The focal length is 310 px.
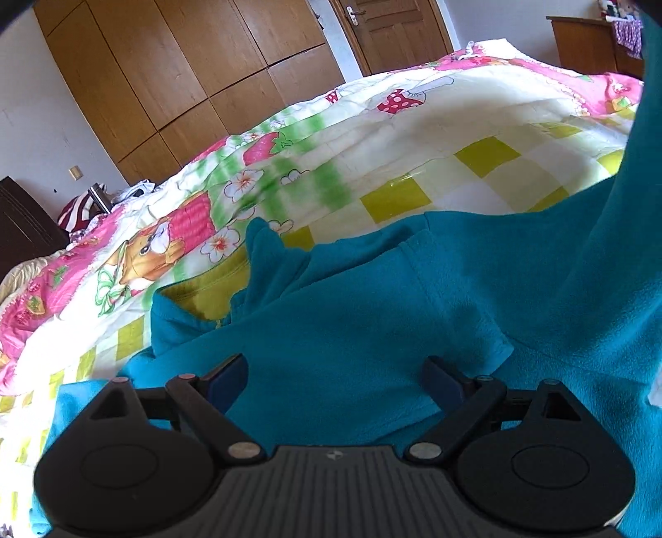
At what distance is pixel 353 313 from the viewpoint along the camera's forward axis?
17.9 centimetres

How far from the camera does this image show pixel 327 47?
58.29 inches

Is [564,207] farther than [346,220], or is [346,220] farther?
[346,220]

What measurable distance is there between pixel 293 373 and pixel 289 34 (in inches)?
78.83

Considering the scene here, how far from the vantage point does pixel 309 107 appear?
29.58 inches

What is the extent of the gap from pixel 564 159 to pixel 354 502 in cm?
30.9

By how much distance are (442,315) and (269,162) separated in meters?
0.354

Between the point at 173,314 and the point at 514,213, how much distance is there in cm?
29.0

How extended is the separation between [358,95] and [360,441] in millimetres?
665

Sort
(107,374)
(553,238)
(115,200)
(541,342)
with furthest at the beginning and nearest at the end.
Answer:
(115,200) > (107,374) > (553,238) > (541,342)

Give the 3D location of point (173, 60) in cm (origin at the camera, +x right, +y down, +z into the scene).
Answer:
(-97.9, -140.7, 131.1)

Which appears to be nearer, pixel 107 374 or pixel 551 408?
pixel 551 408

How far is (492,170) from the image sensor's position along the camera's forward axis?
24.1 cm

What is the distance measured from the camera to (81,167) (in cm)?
130.0

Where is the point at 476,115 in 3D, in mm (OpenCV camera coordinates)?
(174, -211, 302)

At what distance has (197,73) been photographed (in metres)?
1.411

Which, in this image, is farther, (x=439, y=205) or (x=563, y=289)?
(x=439, y=205)

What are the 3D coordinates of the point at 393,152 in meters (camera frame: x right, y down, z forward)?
(0.068, -0.153, 0.316)

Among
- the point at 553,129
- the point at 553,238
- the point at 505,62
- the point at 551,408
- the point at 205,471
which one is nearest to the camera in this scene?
the point at 205,471

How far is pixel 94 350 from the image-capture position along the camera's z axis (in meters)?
0.321

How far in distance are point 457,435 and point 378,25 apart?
8.937 ft

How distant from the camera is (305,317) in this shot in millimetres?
188

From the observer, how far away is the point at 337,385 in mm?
158
